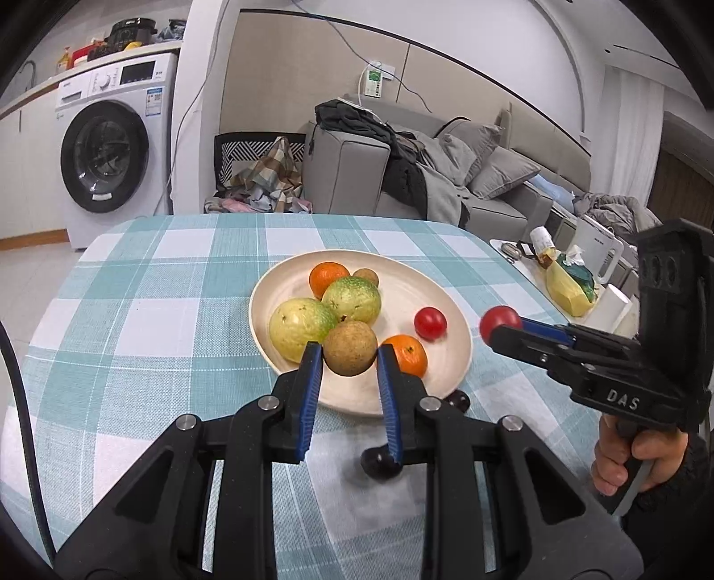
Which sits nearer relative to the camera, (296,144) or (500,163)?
(500,163)

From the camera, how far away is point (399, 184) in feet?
3.151

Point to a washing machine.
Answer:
(105, 154)

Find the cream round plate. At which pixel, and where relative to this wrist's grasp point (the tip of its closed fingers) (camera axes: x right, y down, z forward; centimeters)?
[451, 370], offset (8.6, 4.1, 7.7)

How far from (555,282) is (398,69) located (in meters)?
1.477

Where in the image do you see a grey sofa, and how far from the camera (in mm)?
[500, 215], 1194 mm

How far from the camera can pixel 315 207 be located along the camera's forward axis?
3.804 feet

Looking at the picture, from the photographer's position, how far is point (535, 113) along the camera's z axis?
5.197 feet

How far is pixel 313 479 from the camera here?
133mm

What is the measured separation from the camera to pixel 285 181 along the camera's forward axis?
1.416m

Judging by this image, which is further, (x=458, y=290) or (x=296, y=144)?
(x=296, y=144)

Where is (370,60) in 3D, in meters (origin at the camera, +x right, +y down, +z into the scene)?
(0.125, -1.261, 1.204)

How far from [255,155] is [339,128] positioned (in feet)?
2.207

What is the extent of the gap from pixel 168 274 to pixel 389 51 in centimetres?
168.4

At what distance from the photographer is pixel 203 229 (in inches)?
13.44

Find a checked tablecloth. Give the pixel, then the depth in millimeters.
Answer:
[156,286], 235 millimeters

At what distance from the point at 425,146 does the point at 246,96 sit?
3.264 feet

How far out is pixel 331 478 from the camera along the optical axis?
0.136 meters

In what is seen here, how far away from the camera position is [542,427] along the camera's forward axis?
17.7cm

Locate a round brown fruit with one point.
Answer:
(349, 347)

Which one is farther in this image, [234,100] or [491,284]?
[234,100]

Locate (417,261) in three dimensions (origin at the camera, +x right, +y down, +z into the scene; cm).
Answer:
(9.8, -2.5, 37.9)
